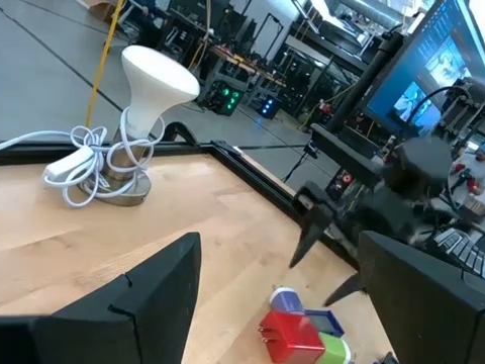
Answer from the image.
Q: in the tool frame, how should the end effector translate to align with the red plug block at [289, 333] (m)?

0.031 m to the right and 0.197 m down.

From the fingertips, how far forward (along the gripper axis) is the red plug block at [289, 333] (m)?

Estimated 0.162 m.

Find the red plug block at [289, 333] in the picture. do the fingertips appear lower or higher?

The fingertips are higher in the picture.

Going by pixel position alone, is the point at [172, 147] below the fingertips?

No.

